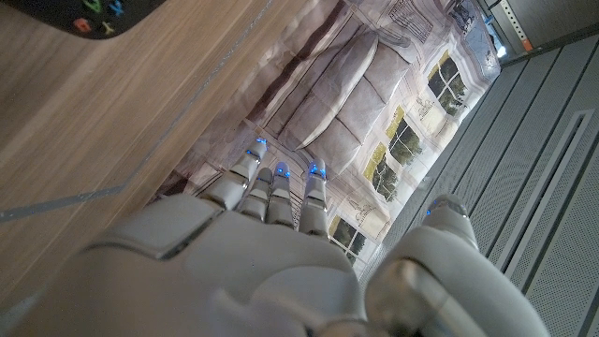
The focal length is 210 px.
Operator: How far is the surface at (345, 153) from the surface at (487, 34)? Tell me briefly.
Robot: Roughly 92.6 cm.
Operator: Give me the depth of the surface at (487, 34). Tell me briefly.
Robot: Looks like 98.5 cm.
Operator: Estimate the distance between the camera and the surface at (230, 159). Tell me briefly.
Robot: Roughly 70.8 cm from the viewpoint.
